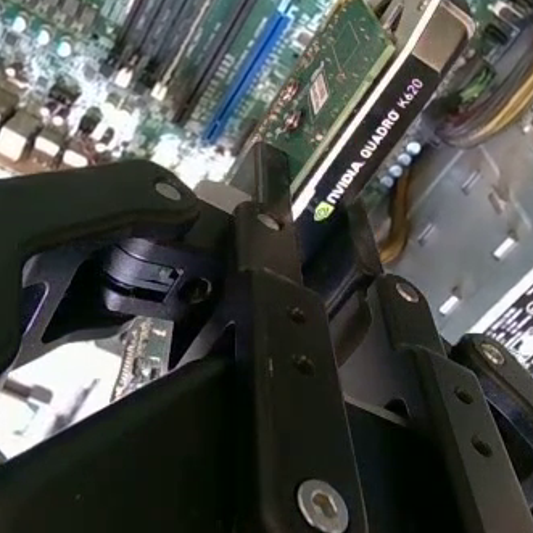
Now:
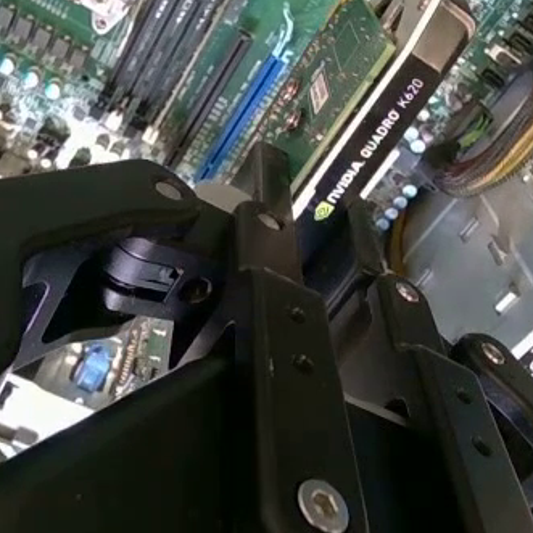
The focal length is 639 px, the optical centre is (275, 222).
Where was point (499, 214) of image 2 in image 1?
[500, 166]
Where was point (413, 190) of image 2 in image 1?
[417, 147]
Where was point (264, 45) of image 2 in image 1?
[270, 2]
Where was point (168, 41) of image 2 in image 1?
out of view
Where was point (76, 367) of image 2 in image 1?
hidden
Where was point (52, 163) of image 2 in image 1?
[64, 121]
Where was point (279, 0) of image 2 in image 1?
out of view
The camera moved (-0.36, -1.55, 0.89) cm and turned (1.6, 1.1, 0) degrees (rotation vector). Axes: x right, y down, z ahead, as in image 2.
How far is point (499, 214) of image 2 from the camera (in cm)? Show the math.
Same point in image 1: (500, 166)
Lens distortion: small
Without the rotation = (500, 166) rotated by (-1.6, -1.1, 0) degrees = (486, 184)
Disparity in y = 184 - 214 = -30 px
Pixels from centre = 184 - 222 = -38 px
Depth = (focal length * move down - pixels from centre * move ahead) / disparity = (639 * (-1.55) - (-38) * 0.89) / (-30) = (-990.45 - (-33.82)) / (-30) = -956.63 / (-30) = 31.9 cm
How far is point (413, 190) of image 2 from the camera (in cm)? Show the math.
Same point in image 1: (417, 147)
Lens distortion: small
Without the rotation = (417, 147) rotated by (-1.6, -1.1, 0) degrees = (404, 165)
Disparity in y = 165 - 190 = -25 px
Pixels from centre = 165 - 222 = -57 px
Depth = (focal length * move down - pixels from centre * move ahead) / disparity = (639 * (-1.55) - (-57) * 0.89) / (-25) = (-990.45 - (-50.73)) / (-25) = -939.72 / (-25) = 37.6 cm
